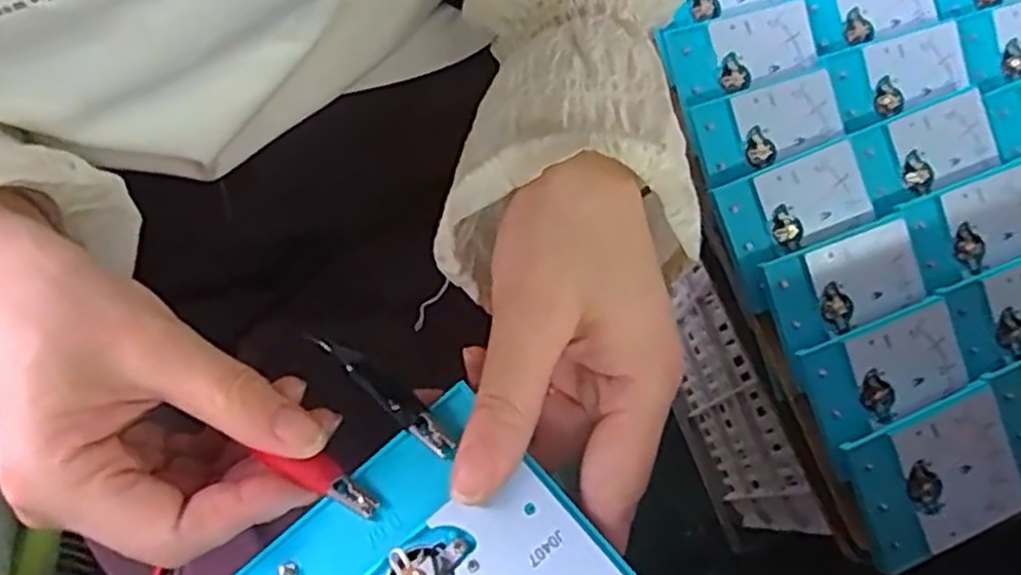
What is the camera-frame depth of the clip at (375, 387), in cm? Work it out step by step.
Opposite edges: (323, 338), (452, 459)
Physical span parallel to the image plane ~ 5.8 cm
Apparent span = sqrt((452 - 323)**2 + (459 - 338)**2) = 177 px
Focal length ~ 780 px
Distance from the camera = focal length * physical span / apparent span = 780 * 5.8 / 177 = 25.6 cm
